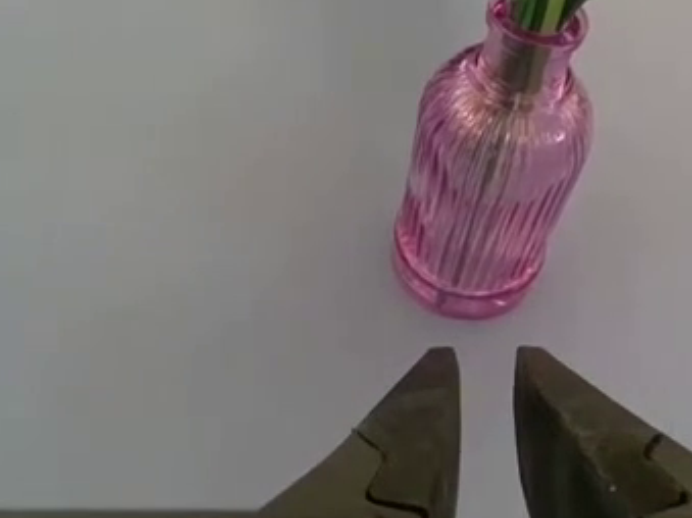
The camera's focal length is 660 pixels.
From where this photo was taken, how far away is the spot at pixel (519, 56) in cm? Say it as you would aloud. nineteen centimetres
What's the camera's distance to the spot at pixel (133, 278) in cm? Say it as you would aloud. twenty-eight centimetres
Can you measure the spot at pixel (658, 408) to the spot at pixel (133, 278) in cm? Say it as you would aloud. twenty-two centimetres
